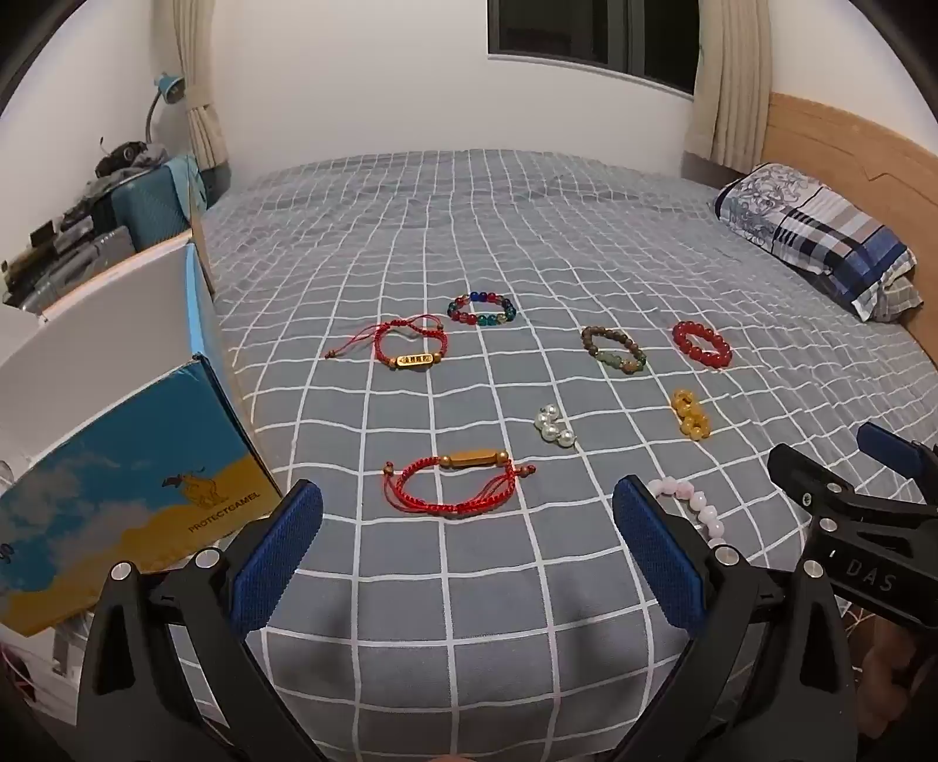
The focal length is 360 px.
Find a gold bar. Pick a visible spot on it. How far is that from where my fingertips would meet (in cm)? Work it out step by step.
Where the fingertips would meet: at (466, 479), depth ~ 13.1 cm
Gold bar: at (408, 361), depth ~ 29.5 cm
Forward = object depth - fingertip depth = 29.5 - 13.1 = 16.4 cm
Right of the fingertips ~ -4.8 cm
Down from the fingertips ~ -5.5 cm
Distance = sqrt(forward**2 + right**2 + down**2) = sqrt(16.4**2 + (-4.8)**2 + (-5.5)**2) = 18.0 cm
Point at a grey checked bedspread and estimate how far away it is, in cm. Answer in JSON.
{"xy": [513, 633], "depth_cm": 14.1}
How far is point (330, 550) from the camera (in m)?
0.175
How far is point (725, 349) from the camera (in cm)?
32.7
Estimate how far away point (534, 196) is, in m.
0.817
